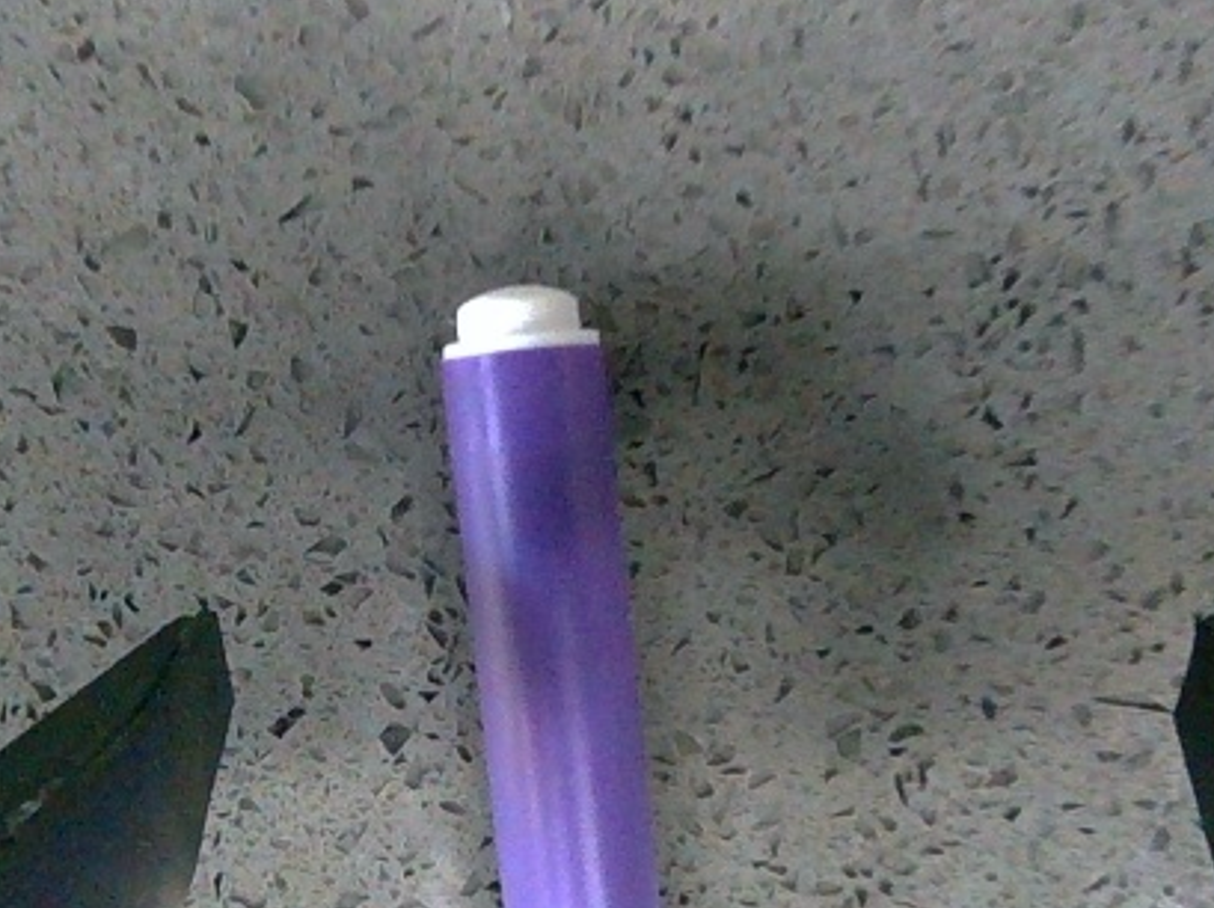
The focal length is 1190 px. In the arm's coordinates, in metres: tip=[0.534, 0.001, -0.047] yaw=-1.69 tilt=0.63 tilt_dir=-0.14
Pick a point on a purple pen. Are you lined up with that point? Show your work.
Purple pen: at (523, 375)
Where the gripper would land if lowered straight down: (667, 645)
Offset right in the picture ≈ -0.015 m
Offset up in the picture ≈ 0.025 m
Picture right, in the arm's axes = (cos(yaw), sin(yaw)) = (cos(-1.69), sin(-1.69)) = (-0.119, -0.993)
Picture up, in the arm's axes = (-sin(yaw), cos(yaw)) = (0.993, -0.119)
Move = offset right × picture right + offset up × picture up = -0.015 × (-0.119, -0.993) + 0.025 × (0.993, -0.119) = (0.027, 0.012) m
Target = tip + move = (0.534, 0.001) + (0.027, 0.012) = (0.561, 0.013) m
Length of the move = √(0.027² + 0.012²) = 0.030 m
Lined up (within 0.02 m)? 0.030 ≥ 0.02, so no
